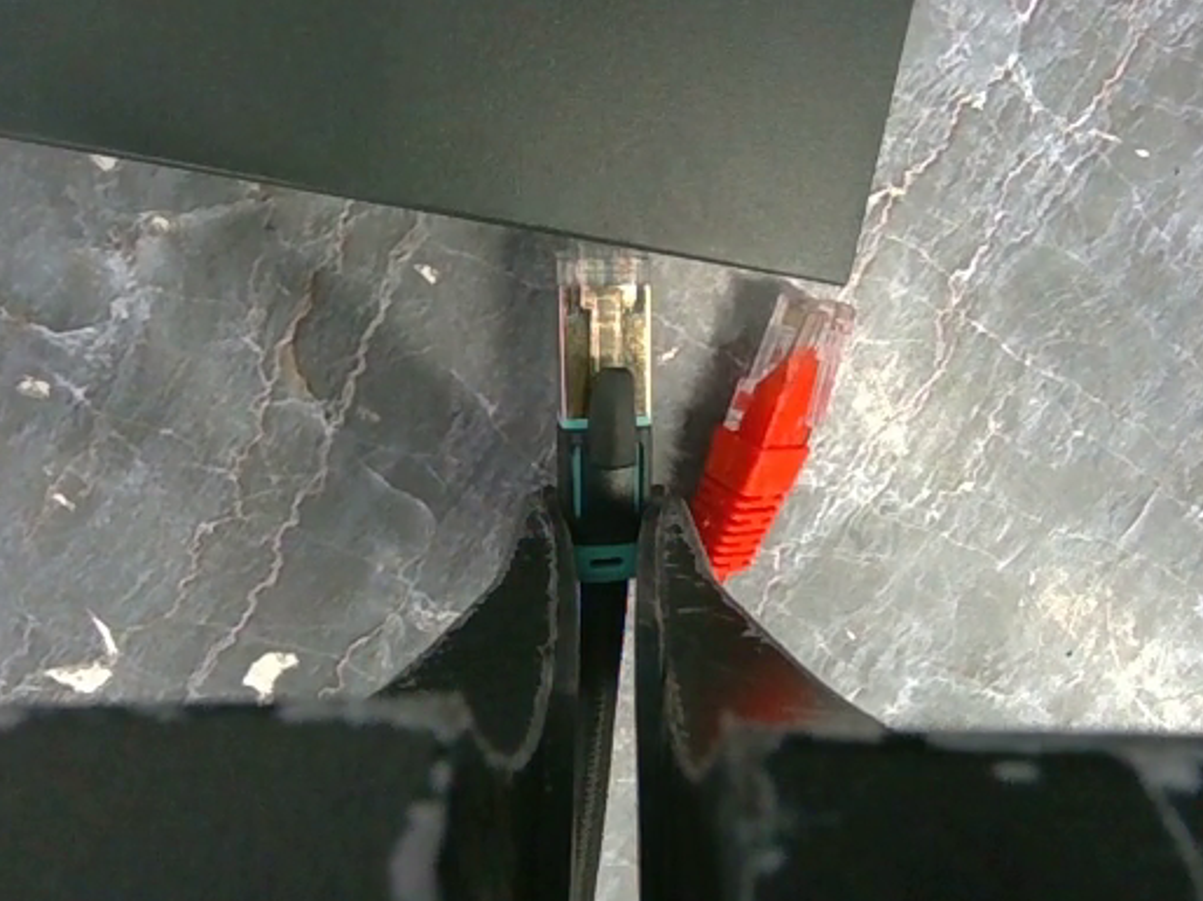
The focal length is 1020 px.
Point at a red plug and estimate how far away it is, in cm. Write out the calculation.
Position in the image: (759, 448)
Opposite edges: (727, 417), (806, 451)
Size in the image = sqrt((806 - 727)**2 + (451 - 417)**2) = 86 px
Actual size ~ 1.3 cm
Distance from the camera = focal length * actual size / size in the image = 1020 * 1.3 / 86 = 15.4 cm
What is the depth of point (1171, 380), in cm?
17.2
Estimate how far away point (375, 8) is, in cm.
10.7
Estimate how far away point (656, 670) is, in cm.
8.5
